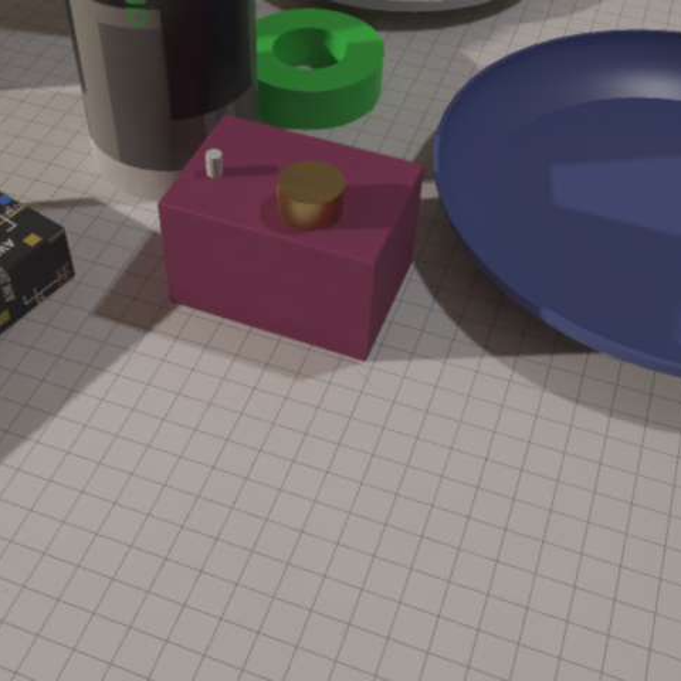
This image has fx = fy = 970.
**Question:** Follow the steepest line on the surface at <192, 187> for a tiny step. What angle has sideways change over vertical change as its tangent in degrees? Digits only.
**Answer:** 90

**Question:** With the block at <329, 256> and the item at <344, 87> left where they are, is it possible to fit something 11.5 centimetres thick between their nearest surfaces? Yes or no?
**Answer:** no

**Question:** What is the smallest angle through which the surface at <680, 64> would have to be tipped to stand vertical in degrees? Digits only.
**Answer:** 48

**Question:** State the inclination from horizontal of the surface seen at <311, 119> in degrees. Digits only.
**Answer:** 90

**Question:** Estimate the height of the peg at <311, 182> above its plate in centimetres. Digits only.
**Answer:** 1.1

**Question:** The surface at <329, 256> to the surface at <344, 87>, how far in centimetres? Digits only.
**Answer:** 12.7

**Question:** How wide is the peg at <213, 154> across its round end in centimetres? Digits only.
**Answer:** 0.5

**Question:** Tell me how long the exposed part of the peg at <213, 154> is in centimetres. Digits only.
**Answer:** 0.8

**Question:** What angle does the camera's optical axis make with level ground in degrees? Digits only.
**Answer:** 49

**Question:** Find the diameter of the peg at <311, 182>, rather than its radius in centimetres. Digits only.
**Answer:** 2.1

